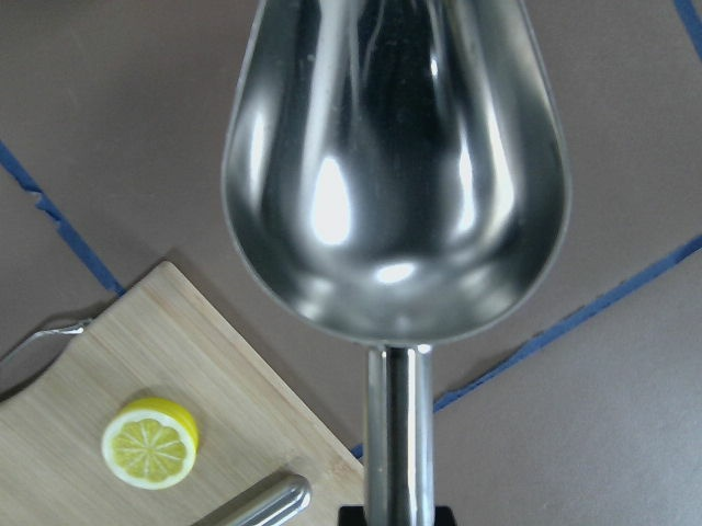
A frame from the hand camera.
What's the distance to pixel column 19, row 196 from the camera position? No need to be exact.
about 32 cm
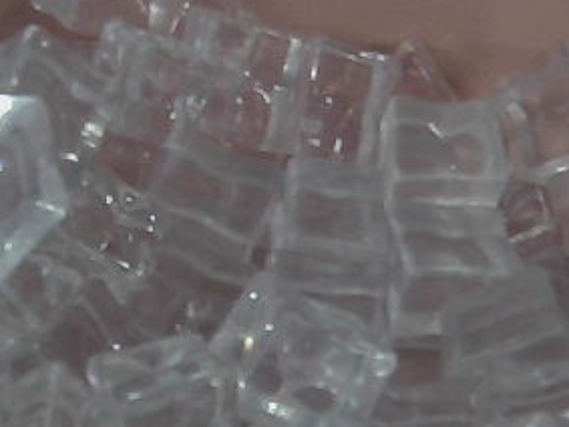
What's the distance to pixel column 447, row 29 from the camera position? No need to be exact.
about 22 cm
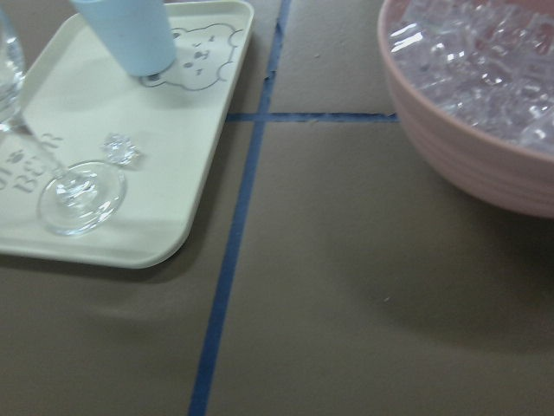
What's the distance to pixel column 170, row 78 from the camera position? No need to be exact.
about 38 cm
